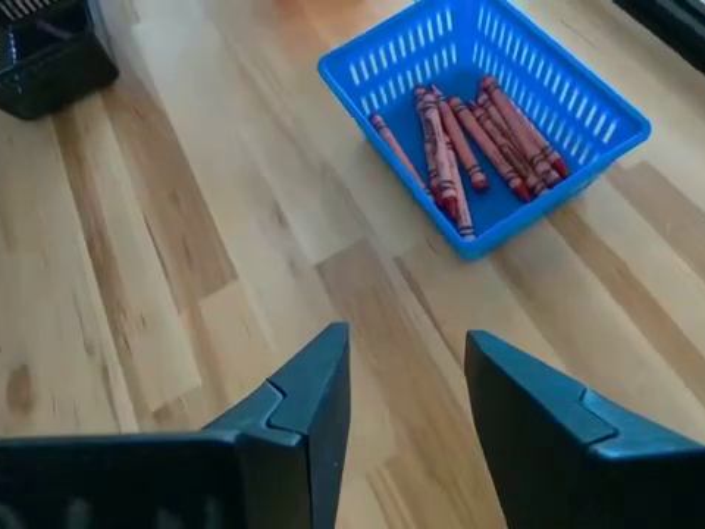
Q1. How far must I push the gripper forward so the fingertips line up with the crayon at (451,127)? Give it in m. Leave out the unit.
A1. 0.219

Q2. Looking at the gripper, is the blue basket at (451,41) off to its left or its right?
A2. right

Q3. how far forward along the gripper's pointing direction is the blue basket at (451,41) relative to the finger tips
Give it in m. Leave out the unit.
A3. 0.249

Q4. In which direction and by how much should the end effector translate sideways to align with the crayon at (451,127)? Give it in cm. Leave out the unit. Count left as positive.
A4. -3.7

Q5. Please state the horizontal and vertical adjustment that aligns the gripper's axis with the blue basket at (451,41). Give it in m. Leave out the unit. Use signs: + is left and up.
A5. (-0.039, 0.083)

